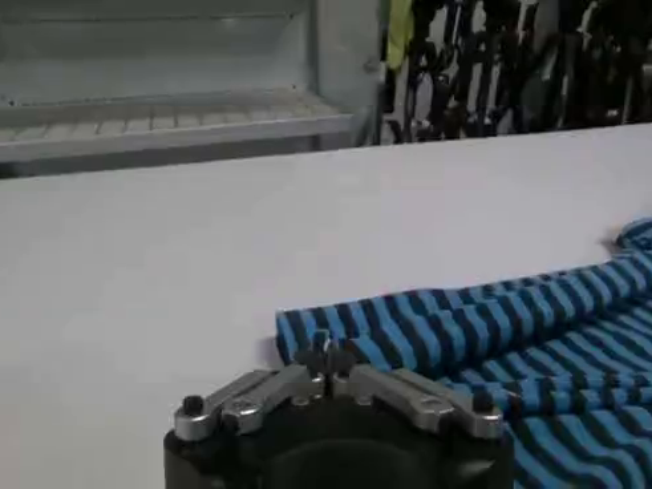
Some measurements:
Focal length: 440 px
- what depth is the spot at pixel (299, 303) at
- It's 31.2 centimetres away.
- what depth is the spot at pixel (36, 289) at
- It's 31.7 centimetres away.
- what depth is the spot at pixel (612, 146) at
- It's 67.2 centimetres away.
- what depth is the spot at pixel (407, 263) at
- It's 36.4 centimetres away.
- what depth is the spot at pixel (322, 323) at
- It's 27.4 centimetres away.
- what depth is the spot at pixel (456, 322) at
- It's 26.4 centimetres away.
